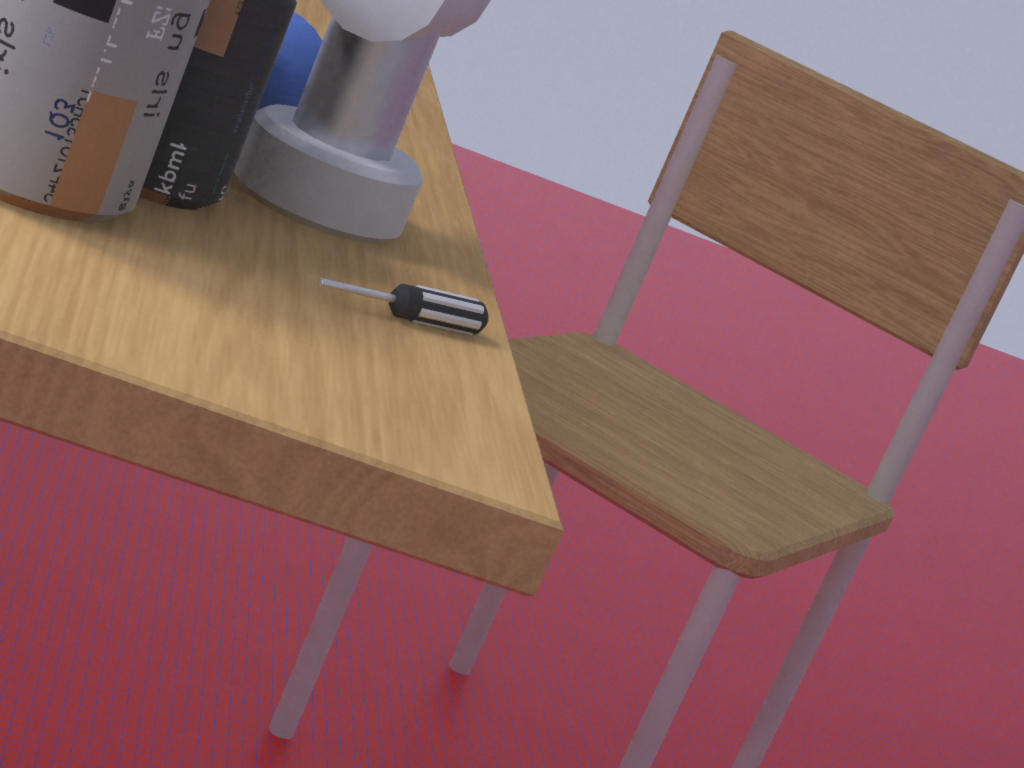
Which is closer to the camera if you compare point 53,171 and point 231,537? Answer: point 53,171
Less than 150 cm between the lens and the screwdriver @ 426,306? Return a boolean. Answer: True
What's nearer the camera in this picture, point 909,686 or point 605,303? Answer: point 909,686
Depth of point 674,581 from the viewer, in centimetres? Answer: 326
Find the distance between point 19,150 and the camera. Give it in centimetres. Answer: 81
